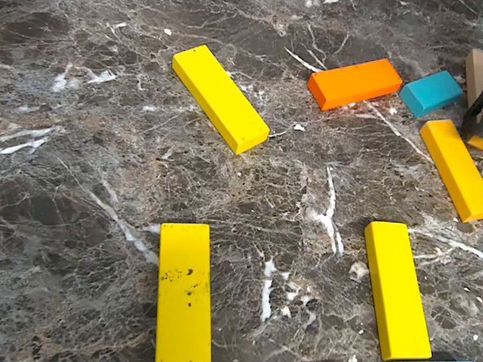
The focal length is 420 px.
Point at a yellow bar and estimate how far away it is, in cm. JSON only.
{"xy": [201, 72], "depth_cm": 32.7}
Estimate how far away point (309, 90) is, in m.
0.374
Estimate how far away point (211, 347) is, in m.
0.237
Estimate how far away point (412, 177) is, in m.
0.363
